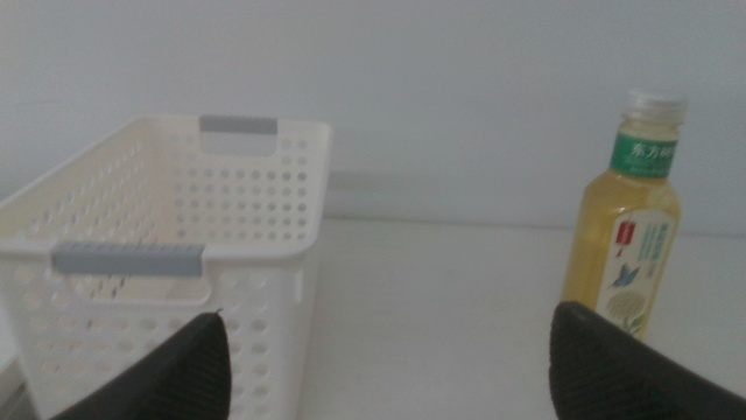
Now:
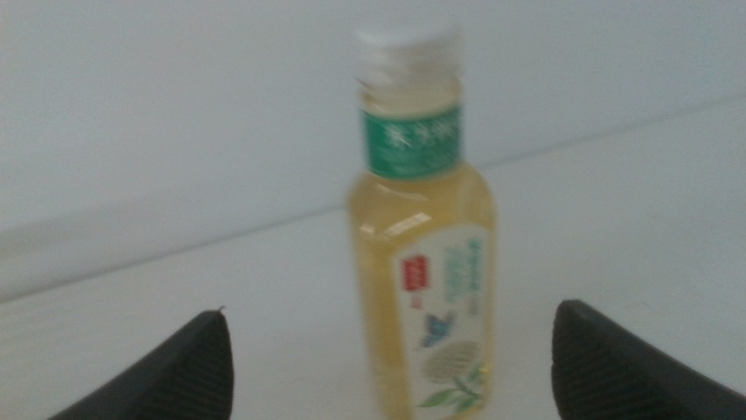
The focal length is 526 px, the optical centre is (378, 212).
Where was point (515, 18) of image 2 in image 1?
[706, 125]
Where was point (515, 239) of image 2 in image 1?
[673, 280]
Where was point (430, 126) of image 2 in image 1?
[658, 147]
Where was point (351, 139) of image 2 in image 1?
[556, 183]
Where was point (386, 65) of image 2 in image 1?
[644, 112]
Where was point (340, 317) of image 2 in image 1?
[532, 290]
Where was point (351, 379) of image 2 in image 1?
[539, 321]
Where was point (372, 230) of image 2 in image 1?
[606, 201]
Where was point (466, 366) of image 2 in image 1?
[635, 314]
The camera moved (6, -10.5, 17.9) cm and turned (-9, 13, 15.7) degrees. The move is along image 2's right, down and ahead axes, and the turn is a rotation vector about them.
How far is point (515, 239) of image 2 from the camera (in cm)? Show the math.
In image 1: (673, 280)
Lens distortion: small
With the camera's turn undone = (673, 280) rotated by (9, -13, -15.7) degrees = (529, 136)
Shift in y = 136 - 239 = -103 px
Pixels from centre = 136 - 212 = -76 px
Depth = (focal length × move down - pixels from centre × move ahead) / shift = (526 × (-10.5) - (-76) × 17.9) / (-103) = (-5523 - (-1360.4)) / (-103) = -4162.6 / (-103) = 40.4 cm
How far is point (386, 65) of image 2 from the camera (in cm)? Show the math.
In image 1: (644, 112)
Lens distortion: small
With the camera's turn undone = (644, 112) rotated by (9, -13, -15.7) degrees = (472, -17)
Shift in x = 472 - 386 = 86 px
Pixels from centre = 472 - 378 = 94 px
Depth = (focal length × move right - pixels from centre × move ahead) / shift = (526 × 6 - 94 × 17.9) / 86 = (3156 - 1682.6) / 86 = 1473.4 / 86 = 17.1 cm
